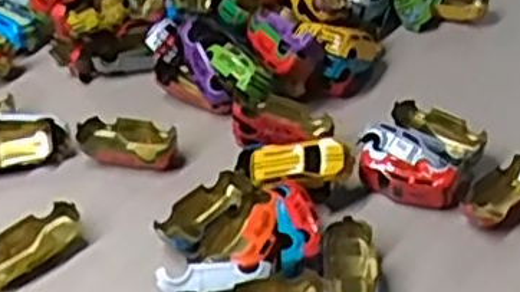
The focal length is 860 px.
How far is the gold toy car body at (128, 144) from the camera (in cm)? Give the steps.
Endpoints: (75, 137), (180, 152)
Actual size ≈ 7.0 cm
Apparent size = √((180 − 75)² + (152 − 137)²) = 106 px
Depth = focal length × actual size ÷ apparent size = 860 × 7.0 ÷ 106 = 56.8 cm
